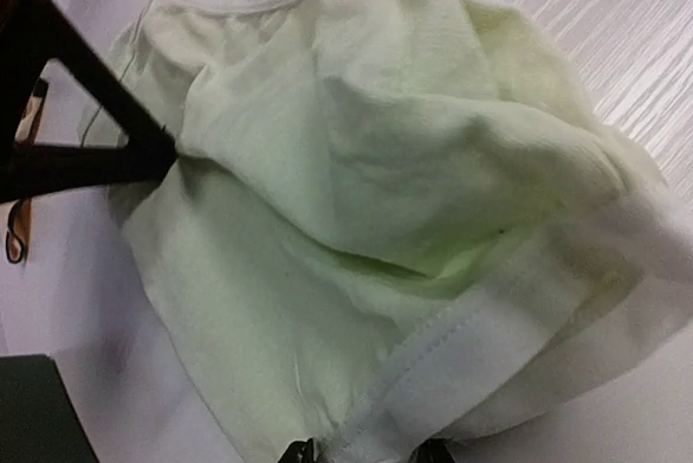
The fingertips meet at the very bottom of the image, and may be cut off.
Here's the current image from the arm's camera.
I need to line up with the garment at (397, 244). How far sideways? My estimate is 0.7 cm right.
How far in the gripper's pointing direction does the garment at (397, 244) lie beyond the fingertips? 1.8 cm ahead.
In the wrist cam, what up/down offset separates the end effector's pointing axis from the garment at (397, 244)? Looks like 5.2 cm up.
